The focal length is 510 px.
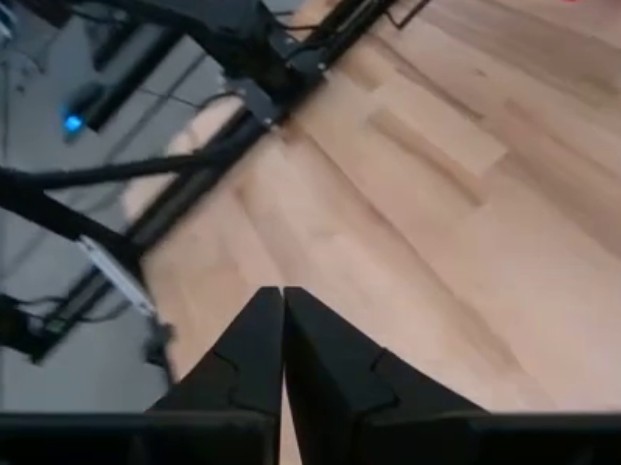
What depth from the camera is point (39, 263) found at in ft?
9.118

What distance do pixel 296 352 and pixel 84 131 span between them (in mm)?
1097

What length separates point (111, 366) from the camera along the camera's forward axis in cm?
198.4

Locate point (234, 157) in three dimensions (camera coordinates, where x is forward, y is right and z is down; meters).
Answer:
(0.772, -0.120, -0.116)

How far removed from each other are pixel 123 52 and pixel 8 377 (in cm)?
208.0

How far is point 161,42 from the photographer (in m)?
1.017

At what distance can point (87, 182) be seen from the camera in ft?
2.225

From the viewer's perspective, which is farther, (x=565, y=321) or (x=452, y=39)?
(x=452, y=39)

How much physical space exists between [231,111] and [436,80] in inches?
13.35

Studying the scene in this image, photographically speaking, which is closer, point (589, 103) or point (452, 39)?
point (589, 103)

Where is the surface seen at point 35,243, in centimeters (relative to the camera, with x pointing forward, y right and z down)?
(293.1, -171.4, 7.0)

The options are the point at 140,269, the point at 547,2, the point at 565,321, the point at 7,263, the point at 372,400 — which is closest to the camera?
the point at 372,400

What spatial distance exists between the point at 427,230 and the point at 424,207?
2.9 cm

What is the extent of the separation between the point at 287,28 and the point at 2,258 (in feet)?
10.106

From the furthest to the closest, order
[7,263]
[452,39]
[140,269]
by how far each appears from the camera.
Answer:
[7,263], [140,269], [452,39]

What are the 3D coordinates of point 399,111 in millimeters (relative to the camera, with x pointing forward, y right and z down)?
(636, 106, -149)

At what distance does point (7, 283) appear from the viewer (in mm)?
2900

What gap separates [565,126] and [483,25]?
185 mm

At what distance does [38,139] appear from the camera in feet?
11.710

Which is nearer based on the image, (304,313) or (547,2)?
(304,313)

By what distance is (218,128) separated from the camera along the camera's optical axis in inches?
31.79

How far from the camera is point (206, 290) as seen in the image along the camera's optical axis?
2.252ft

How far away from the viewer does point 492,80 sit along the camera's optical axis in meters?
0.583
